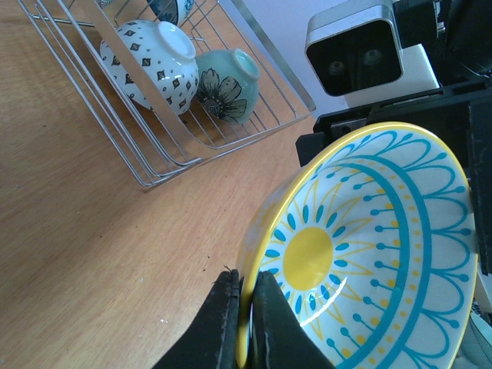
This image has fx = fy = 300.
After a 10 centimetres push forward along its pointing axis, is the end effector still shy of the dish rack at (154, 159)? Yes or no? Yes
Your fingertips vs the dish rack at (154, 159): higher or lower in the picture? Lower
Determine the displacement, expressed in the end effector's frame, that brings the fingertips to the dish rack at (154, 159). 10.3 centimetres left, 5.1 centimetres down, 23.8 centimetres forward
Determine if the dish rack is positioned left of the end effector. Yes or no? Yes
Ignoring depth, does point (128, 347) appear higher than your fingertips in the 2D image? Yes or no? No
